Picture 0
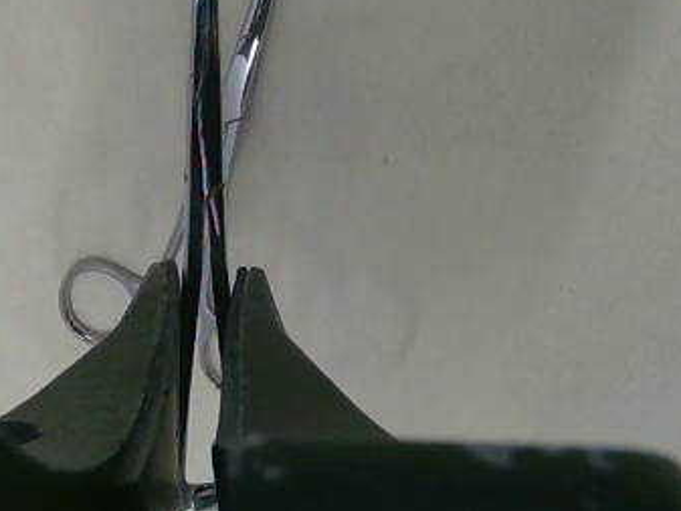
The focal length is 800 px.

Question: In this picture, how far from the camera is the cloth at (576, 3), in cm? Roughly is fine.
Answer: 16 centimeters.

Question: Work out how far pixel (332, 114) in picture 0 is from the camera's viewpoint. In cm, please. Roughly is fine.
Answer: 18 centimeters.

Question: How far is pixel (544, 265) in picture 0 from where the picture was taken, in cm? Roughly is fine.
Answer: 19 centimeters.

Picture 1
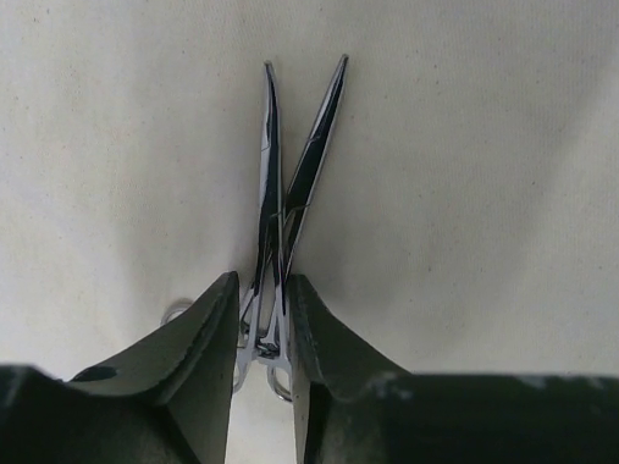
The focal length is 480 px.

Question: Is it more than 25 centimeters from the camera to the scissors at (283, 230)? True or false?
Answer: False.

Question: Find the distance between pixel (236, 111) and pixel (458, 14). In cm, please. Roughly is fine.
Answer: 6 centimeters.

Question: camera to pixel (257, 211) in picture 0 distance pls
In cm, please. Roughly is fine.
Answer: 20 centimeters.

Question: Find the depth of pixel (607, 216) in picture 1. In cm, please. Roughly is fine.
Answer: 11 centimeters.

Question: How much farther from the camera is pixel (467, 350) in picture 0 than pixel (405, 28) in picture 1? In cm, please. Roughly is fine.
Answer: 11 centimeters.

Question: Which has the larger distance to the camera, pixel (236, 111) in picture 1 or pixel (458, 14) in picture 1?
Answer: Pixel (236, 111) in picture 1.

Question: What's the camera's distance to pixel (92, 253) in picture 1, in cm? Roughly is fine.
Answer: 16 centimeters.

